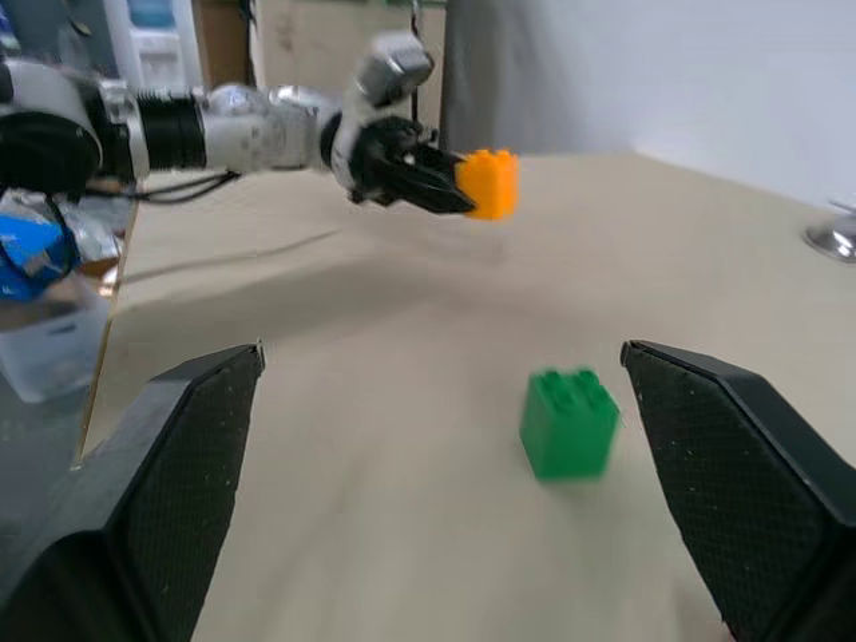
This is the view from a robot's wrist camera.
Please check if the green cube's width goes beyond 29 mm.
Yes.
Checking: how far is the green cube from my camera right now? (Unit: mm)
217
